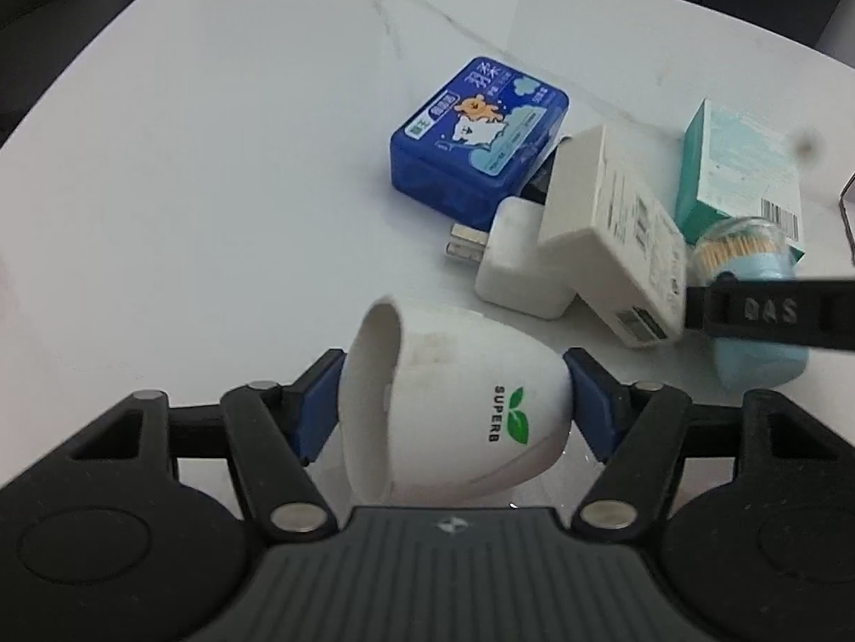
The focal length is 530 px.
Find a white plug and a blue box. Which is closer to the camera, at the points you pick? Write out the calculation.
White plug: at (515, 280), depth ≈ 20.7 cm
Blue box: at (467, 152), depth ≈ 23.1 cm
Compare the depths: 20.7 < 23.1
Closer to the camera: white plug
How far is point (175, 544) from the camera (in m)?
0.050
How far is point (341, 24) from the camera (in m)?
0.338
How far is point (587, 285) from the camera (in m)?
0.194
